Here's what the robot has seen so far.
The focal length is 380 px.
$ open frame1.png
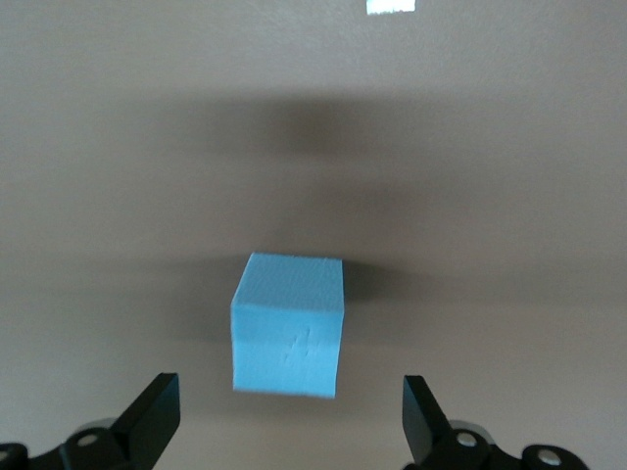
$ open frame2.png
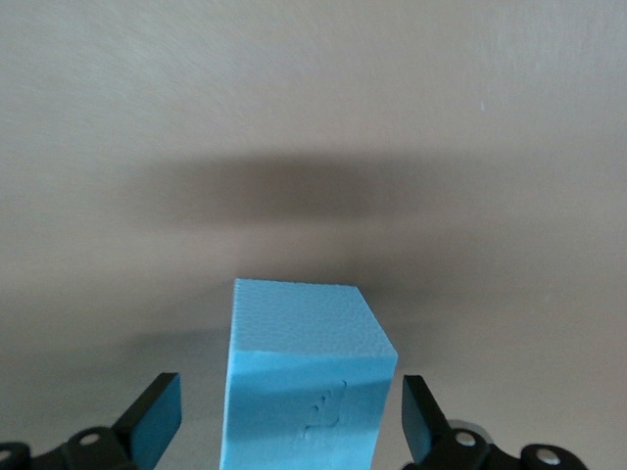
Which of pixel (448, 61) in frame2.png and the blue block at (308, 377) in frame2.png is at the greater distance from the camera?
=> Pixel (448, 61) in frame2.png
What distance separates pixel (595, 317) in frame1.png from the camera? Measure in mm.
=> Roughly 258 millimeters
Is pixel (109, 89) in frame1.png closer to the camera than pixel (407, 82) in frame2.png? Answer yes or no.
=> No
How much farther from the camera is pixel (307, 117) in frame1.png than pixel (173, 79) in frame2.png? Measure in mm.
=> 65 millimeters
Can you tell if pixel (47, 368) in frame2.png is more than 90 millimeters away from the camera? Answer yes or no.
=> Yes
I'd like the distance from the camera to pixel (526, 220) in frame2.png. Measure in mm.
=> Roughly 195 millimeters
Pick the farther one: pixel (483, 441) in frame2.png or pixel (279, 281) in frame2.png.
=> Pixel (279, 281) in frame2.png
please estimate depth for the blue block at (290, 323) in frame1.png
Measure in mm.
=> Roughly 186 millimeters
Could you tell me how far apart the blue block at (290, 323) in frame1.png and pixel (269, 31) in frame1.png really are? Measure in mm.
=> Roughly 148 millimeters
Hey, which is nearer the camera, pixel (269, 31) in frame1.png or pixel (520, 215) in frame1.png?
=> Pixel (269, 31) in frame1.png
